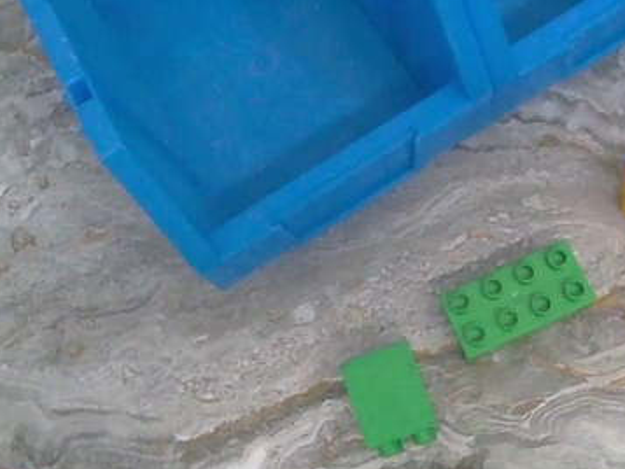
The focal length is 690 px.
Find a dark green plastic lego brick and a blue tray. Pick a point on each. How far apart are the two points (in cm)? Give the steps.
Dark green plastic lego brick: pixel (536, 291), depth ≈ 30.9 cm
Blue tray: pixel (280, 16), depth ≈ 38.8 cm
Gap across the image ≈ 19.7 cm
Depth gap = 38.8 - 30.9 = 7.9 cm
Total distance = √(gap across the image² + depth gap²) = √(19.7² + 7.9²) = 21.2 cm
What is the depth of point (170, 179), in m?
0.296
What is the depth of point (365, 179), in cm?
31.1
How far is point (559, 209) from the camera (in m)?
0.338
